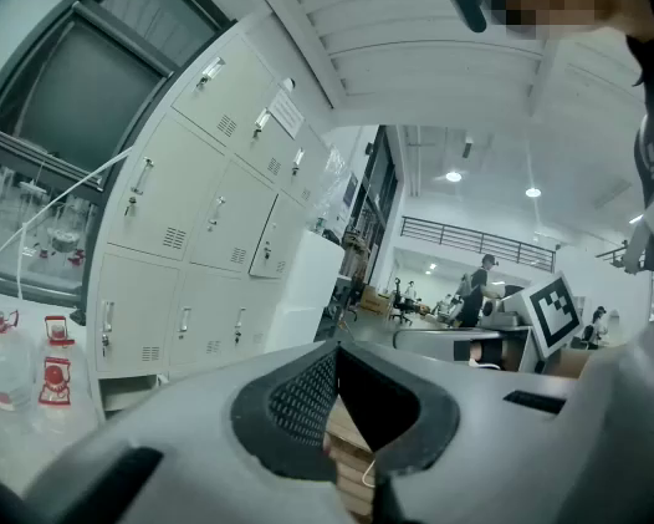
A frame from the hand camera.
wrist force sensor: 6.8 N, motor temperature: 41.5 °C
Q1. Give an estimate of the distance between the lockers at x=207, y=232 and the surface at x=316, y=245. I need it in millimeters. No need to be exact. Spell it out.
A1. six hundred ninety-three millimetres

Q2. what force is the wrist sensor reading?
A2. the wrist force sensor reads 6.8 N.

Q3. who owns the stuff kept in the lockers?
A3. can't tell from the photo

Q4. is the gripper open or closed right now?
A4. looks partly open

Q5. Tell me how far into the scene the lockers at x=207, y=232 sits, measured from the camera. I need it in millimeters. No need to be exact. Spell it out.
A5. six hundred fifty-two millimetres

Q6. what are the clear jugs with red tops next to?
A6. they're next to the lockers, on the left side.

